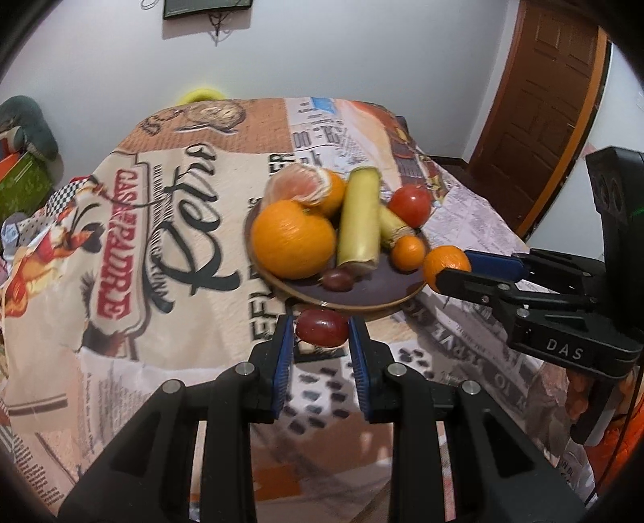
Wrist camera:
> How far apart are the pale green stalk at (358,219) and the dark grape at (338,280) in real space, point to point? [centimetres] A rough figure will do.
Approximately 6 cm.
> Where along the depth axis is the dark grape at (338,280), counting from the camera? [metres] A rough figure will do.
Around 0.20 m.
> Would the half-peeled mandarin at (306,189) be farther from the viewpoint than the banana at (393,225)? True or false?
False
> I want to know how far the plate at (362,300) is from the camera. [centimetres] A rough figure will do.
19 cm or so.
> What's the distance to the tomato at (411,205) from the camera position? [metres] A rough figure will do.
It's about 0.25 m away.
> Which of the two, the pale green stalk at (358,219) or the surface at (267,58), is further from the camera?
I think the surface at (267,58).
